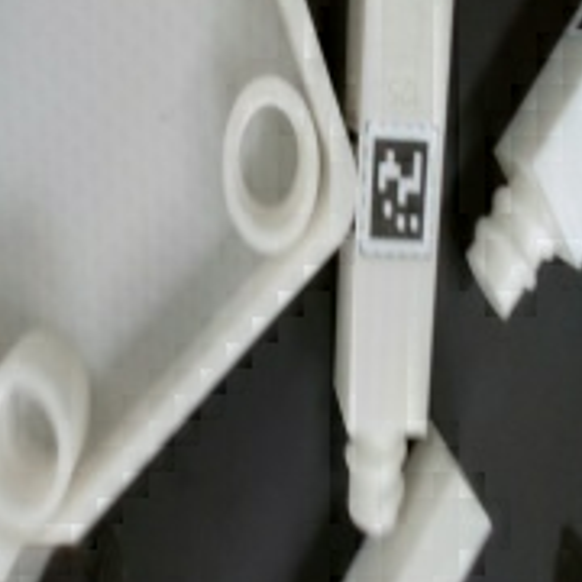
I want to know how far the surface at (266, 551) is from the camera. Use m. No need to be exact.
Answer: Roughly 0.22 meters.
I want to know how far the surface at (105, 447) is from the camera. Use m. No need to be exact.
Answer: Roughly 0.20 meters.
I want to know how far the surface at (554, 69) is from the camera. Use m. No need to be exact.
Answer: Roughly 0.20 meters.
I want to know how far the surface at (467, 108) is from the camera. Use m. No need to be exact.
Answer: Roughly 0.21 meters.
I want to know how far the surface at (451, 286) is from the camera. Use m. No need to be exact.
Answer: Roughly 0.22 meters.
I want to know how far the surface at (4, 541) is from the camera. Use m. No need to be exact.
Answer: Roughly 0.18 meters.
